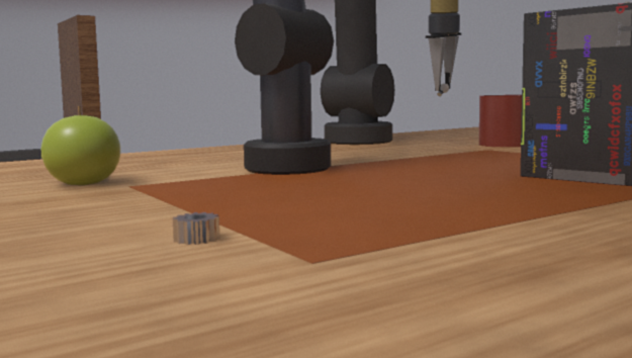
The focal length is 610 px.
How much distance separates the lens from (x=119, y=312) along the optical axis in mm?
275

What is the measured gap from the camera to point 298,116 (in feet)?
2.346

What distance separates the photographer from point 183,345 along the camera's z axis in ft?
0.785

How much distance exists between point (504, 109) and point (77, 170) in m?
0.645

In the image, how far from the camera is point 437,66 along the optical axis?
1419mm

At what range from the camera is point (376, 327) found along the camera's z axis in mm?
255

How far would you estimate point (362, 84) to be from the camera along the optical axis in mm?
1044

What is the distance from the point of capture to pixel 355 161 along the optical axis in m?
0.823

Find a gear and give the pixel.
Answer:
[195, 229]

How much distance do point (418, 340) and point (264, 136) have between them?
51.0cm

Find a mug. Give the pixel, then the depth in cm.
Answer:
(500, 120), 96.9 cm

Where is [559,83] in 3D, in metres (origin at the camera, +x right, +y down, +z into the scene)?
(0.243, -0.096, 0.617)

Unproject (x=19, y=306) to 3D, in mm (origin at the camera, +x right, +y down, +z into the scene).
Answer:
(-137, 59, 284)

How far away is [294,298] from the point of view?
0.953 feet

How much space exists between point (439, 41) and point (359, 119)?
0.434 m
